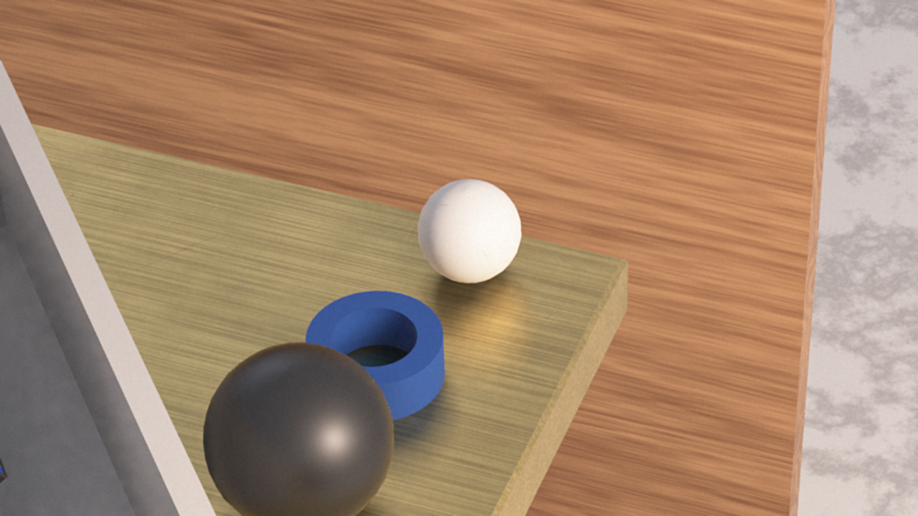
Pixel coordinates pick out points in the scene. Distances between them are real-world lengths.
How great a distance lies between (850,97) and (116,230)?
1170mm

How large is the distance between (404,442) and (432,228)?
0.295 feet

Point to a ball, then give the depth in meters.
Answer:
(298, 433), 0.943 meters

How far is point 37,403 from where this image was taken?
3.401 ft

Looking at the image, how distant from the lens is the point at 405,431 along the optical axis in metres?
1.025

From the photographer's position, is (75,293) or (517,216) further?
(517,216)

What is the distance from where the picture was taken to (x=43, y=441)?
3.353ft

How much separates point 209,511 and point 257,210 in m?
0.247

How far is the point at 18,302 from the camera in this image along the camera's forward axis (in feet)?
3.540

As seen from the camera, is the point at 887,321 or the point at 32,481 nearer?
the point at 32,481

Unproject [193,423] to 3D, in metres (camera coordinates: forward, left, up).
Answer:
(1.031, 0.098, -0.061)

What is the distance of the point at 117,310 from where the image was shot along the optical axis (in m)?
0.967

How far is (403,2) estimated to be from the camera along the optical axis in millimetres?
1409

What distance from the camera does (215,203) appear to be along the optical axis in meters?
1.125

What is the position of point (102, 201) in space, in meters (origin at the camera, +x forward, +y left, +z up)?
(1.127, 0.143, 0.023)

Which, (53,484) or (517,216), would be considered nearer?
(53,484)

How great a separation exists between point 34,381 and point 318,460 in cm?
15.2

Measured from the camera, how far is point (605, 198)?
56.85 inches
